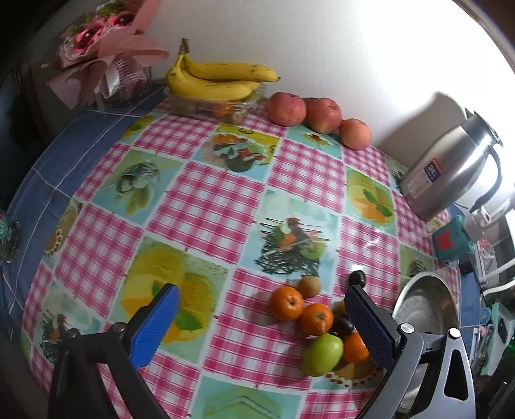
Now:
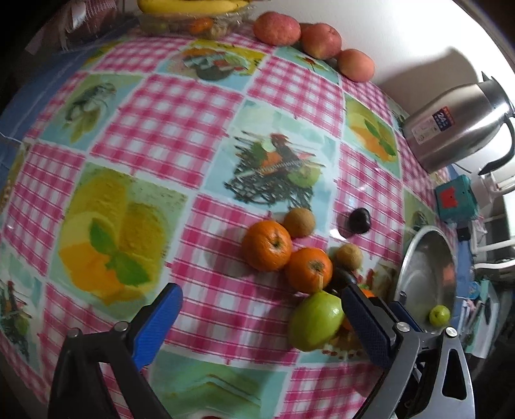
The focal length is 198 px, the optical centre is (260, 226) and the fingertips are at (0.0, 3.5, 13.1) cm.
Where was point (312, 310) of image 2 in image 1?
[318, 347]
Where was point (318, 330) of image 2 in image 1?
[323, 359]
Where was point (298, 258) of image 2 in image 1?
[308, 311]
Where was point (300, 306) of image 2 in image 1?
[310, 345]
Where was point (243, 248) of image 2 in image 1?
[269, 305]
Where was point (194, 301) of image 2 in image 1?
[234, 342]
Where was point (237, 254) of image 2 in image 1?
[265, 310]
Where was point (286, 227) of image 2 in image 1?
[299, 290]
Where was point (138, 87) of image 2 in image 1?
[180, 173]
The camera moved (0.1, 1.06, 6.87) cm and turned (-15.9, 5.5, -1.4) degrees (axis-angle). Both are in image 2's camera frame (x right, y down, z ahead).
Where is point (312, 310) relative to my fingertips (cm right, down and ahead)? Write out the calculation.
Same point in image 1: (318, 347)
Lens distortion: too large to triangulate
Estimated depth ≈ 12.9 cm
Right of the camera ≈ 3.6 cm
Down from the camera ≈ 6.0 cm
From the fingertips = (right, down, depth) - fingertips = (3.6, 6.0, 12.9) - (0.0, 3.5, 13.1) = (3.6, 2.5, -0.2) cm
Between the fingers? no
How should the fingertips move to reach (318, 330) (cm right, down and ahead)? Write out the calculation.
Same point in image 1: (323, 359)
Lens distortion: too large to triangulate
Estimated depth ≈ 12.3 cm
Right of the camera ≈ 4.1 cm
Down from the camera ≈ 7.4 cm
From the fingertips = (right, down, depth) - fingertips = (4.1, 7.4, 12.3) - (0.0, 3.5, 13.1) = (4.1, 3.9, -0.8) cm
Between the fingers? no
